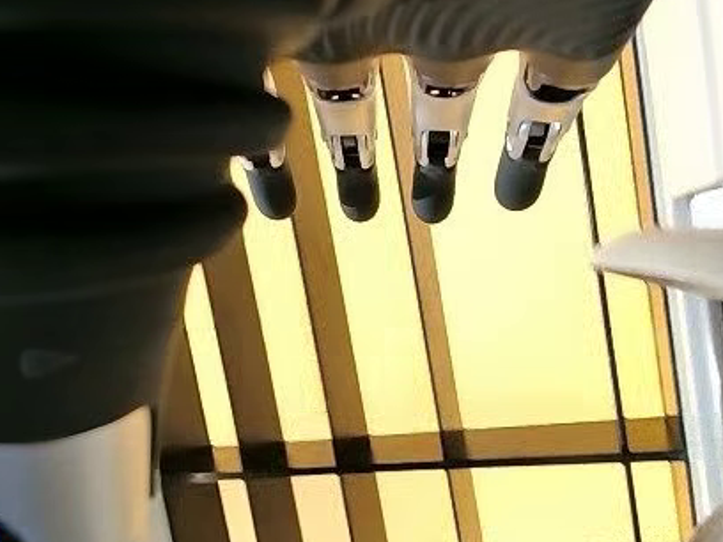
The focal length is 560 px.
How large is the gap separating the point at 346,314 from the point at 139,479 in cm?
81.3

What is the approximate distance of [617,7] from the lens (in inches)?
3.37

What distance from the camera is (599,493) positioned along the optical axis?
2.479 feet

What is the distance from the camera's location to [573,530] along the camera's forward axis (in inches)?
30.20

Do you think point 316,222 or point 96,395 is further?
point 316,222

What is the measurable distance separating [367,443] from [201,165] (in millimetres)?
868

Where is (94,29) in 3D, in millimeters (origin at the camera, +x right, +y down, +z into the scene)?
(-21, -19, 48)

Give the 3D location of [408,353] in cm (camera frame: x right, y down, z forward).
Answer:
(7.3, 12.8, 85.5)

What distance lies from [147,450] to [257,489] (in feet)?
3.149

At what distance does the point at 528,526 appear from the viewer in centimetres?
78.9

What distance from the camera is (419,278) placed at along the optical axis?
0.844 m

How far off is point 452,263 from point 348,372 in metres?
0.238

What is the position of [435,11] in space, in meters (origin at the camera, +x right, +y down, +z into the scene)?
(0.010, -0.035, 0.083)

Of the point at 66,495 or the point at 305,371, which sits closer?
the point at 66,495

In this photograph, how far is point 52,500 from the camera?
0.202ft

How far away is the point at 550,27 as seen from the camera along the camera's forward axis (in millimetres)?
89

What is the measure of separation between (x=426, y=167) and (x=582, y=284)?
2.166 feet

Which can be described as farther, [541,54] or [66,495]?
[541,54]

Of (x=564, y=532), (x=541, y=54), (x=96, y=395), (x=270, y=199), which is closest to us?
(x=96, y=395)

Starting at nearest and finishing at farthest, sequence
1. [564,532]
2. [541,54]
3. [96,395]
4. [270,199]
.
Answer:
1. [96,395]
2. [541,54]
3. [270,199]
4. [564,532]

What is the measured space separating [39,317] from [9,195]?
0.037ft

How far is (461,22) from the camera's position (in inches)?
3.41

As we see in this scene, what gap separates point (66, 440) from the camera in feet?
0.198
